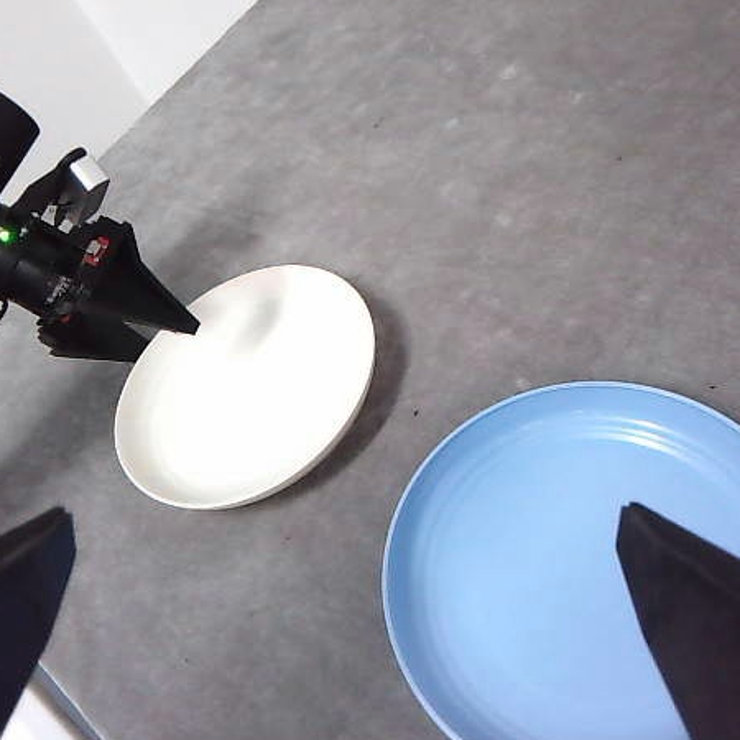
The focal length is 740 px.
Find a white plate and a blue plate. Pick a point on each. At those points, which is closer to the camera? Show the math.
White plate: pixel (231, 410), depth: about 51.8 cm
Blue plate: pixel (513, 625), depth: about 35.9 cm
Compare the depths: 35.9 < 51.8
Closer to the camera: blue plate
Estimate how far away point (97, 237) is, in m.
0.474
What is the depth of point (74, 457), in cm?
56.2
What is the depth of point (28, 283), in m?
0.454
